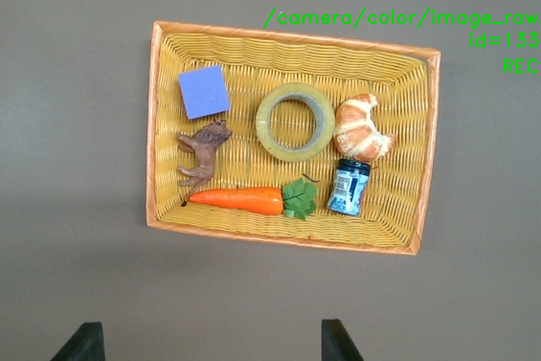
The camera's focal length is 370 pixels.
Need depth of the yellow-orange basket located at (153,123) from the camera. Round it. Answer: 20 inches
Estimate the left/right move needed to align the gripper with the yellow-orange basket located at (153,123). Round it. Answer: 4 inches left
